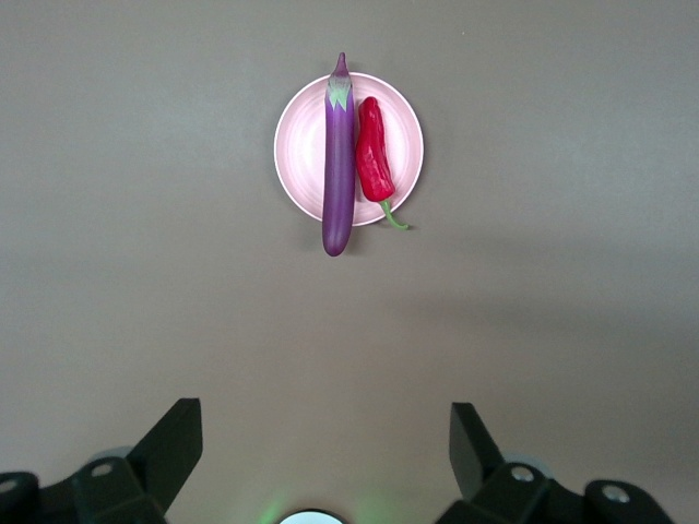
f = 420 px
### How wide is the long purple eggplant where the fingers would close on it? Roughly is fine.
4 cm

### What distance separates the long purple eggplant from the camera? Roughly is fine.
53 cm

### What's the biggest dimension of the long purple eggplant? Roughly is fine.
25 cm

